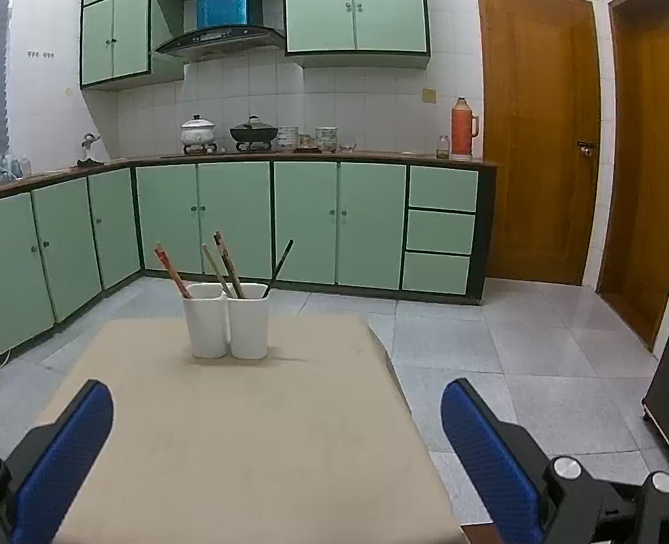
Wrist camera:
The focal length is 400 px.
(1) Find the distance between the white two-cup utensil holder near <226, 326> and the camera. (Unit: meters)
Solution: 0.690 meters
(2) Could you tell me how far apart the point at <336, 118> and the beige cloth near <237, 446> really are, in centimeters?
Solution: 236.5 centimeters
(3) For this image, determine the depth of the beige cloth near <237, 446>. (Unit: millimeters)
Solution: 493 millimeters
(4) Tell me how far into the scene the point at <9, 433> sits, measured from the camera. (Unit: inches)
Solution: 38.1 inches
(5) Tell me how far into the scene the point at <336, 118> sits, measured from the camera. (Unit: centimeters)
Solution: 250.2 centimeters
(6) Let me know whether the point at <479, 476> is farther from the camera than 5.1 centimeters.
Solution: Yep
